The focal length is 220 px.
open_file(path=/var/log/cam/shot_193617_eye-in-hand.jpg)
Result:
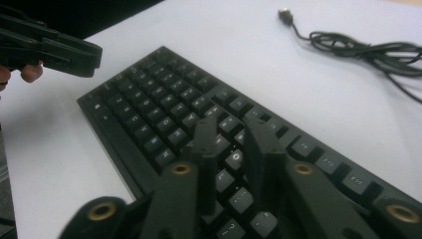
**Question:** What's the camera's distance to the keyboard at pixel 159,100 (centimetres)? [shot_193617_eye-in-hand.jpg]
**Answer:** 22.1cm

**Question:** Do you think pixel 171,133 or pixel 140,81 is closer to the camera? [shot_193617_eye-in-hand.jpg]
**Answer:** pixel 171,133

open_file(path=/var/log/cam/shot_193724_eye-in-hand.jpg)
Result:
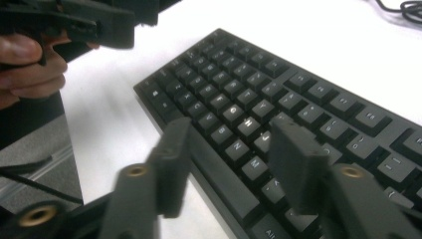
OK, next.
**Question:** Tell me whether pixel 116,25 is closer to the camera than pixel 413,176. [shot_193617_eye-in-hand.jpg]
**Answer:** nope

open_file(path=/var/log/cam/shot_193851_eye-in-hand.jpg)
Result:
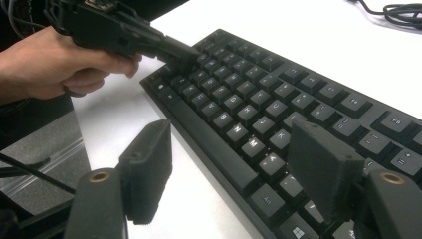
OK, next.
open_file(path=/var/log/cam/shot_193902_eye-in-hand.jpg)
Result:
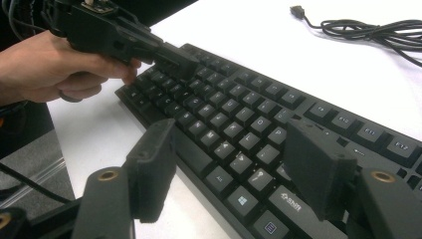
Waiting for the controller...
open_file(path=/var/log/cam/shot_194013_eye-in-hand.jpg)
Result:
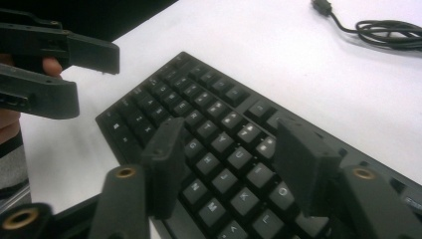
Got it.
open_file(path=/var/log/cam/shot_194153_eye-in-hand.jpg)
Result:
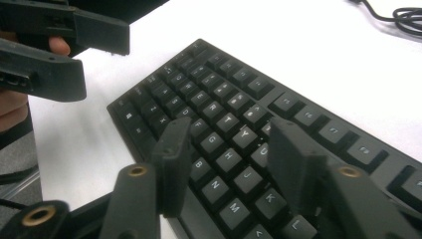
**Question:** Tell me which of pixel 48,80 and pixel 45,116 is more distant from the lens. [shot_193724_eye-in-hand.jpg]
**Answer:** pixel 45,116

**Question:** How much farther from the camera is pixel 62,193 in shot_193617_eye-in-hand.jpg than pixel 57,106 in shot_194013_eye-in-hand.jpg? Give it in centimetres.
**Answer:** 8.5cm

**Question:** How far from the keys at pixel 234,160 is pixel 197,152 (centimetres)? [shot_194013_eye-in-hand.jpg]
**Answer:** 2.9cm

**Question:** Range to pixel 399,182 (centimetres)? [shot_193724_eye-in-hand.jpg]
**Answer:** 11.4cm

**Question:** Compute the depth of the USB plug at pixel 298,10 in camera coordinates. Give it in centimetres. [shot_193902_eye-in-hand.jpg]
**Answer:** 33.1cm

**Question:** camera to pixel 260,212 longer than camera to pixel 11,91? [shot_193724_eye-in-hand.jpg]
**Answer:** nope

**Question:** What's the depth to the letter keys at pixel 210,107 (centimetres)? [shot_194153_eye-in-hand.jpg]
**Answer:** 17.5cm

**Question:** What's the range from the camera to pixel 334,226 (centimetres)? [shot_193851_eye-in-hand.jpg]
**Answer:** 11.7cm

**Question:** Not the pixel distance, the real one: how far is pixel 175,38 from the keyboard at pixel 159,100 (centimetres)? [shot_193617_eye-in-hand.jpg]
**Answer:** 15.7cm

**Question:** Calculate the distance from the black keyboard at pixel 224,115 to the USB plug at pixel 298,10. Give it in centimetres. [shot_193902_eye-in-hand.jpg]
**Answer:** 24.2cm

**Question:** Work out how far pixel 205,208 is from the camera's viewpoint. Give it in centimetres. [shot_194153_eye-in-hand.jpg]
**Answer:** 13.6cm

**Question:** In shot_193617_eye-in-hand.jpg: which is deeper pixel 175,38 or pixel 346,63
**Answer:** pixel 175,38

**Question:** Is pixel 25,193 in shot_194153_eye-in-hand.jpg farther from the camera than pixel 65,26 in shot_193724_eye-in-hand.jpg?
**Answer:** yep

